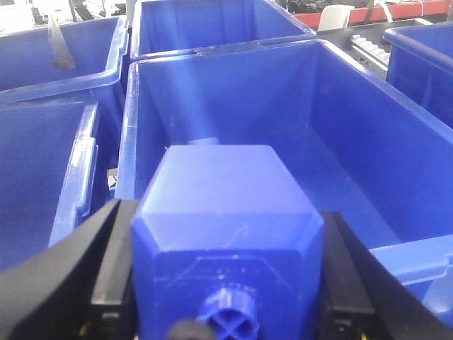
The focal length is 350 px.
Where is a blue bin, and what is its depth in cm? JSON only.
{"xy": [170, 27], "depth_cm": 107.5}
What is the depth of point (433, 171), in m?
0.385
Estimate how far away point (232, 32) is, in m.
1.118
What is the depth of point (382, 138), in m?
0.469
